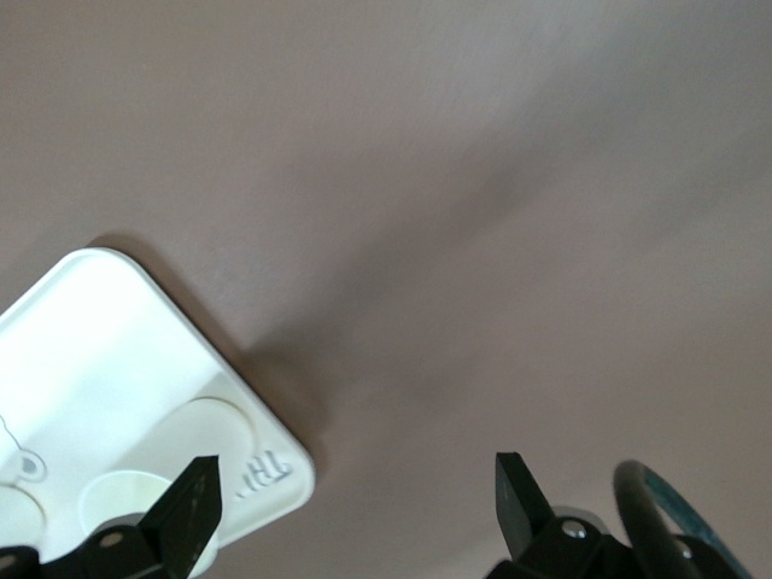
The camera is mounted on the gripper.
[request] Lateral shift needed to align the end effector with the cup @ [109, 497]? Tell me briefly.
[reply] The lateral offset of the cup @ [109, 497] from the gripper fingertips is 13.5 centimeters left.
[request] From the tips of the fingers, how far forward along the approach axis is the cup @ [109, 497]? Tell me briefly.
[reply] The remaining forward travel before the fingers are even with the cup @ [109, 497] is 7.4 centimeters.
